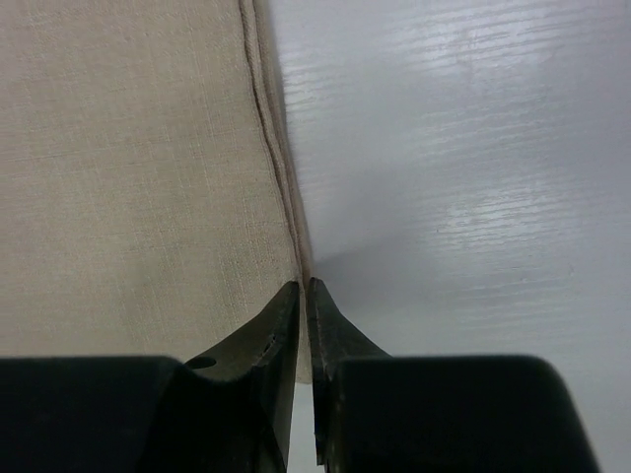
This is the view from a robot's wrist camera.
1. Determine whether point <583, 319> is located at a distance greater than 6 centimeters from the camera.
yes
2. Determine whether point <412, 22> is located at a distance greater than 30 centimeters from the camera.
no
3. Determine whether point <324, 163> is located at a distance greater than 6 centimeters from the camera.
yes
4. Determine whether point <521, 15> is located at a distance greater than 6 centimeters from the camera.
yes
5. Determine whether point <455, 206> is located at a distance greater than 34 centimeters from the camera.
no
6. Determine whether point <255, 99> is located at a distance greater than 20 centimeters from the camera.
no
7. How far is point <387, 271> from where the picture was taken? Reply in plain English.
Roughly 15.6 centimeters.
